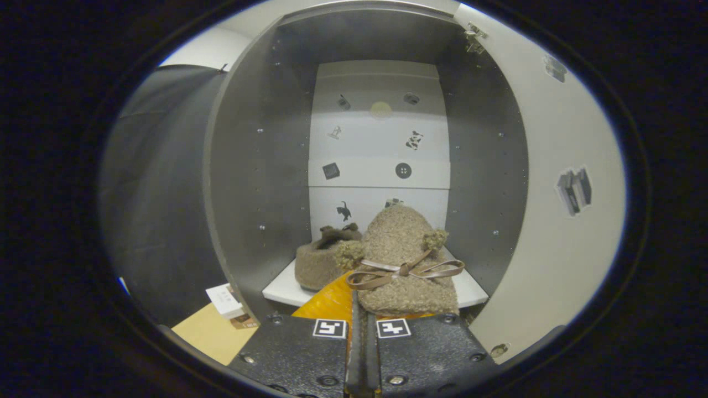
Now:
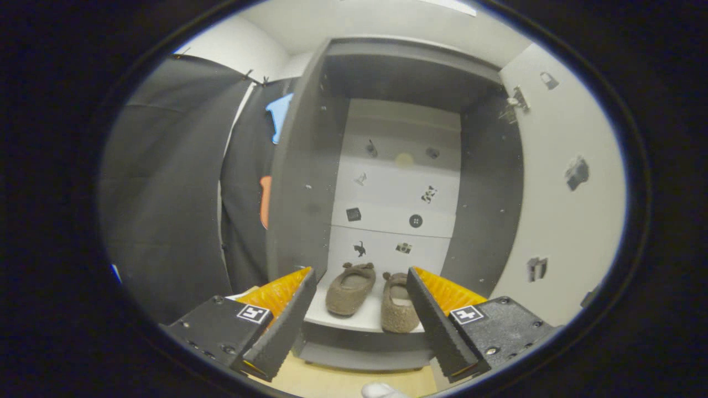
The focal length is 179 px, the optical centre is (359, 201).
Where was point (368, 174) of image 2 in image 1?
[342, 127]
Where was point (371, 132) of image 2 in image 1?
[342, 88]
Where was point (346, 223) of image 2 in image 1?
[324, 182]
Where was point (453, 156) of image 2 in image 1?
[435, 101]
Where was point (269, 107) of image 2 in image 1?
hidden
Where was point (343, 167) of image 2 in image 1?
[315, 124]
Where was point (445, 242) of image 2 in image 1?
[443, 195]
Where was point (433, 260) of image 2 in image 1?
[432, 216]
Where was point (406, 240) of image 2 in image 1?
[395, 195]
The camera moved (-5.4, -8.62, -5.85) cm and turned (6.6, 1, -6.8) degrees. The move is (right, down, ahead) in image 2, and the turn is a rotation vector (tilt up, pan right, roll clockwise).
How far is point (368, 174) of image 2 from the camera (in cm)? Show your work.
In image 1: (342, 127)
Lens distortion: too large to triangulate
Depth ~ 50.6 cm
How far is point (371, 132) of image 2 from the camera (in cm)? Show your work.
In image 1: (342, 88)
Lens distortion: too large to triangulate
Depth ~ 51.0 cm
